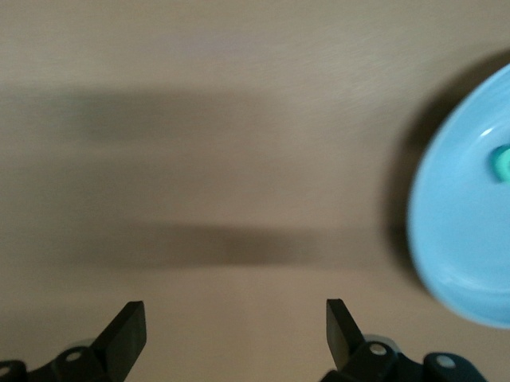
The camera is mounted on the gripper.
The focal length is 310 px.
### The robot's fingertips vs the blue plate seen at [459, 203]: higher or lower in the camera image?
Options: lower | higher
lower

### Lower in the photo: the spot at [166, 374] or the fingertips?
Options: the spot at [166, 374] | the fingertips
the spot at [166, 374]

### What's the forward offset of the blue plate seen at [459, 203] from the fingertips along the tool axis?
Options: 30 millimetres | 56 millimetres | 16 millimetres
56 millimetres

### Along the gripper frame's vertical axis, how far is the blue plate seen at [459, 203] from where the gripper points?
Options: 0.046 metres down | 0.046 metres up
0.046 metres up

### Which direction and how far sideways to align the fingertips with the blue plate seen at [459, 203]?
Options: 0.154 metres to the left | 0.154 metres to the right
0.154 metres to the right

